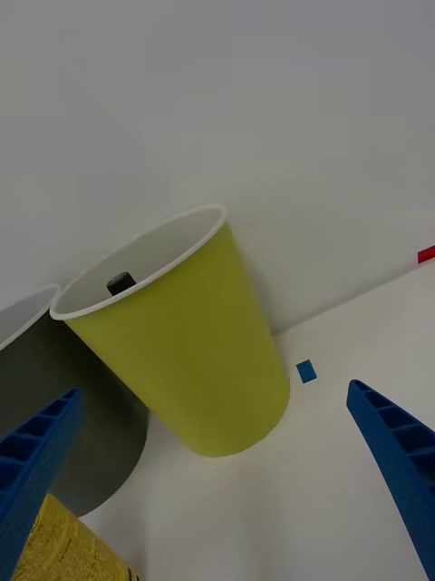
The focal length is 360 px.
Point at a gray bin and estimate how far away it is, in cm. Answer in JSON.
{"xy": [98, 434], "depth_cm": 40.4}
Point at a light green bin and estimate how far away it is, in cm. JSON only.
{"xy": [189, 362], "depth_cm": 32.9}
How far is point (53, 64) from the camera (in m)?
0.39
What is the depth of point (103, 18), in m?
0.37
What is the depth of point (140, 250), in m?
0.46
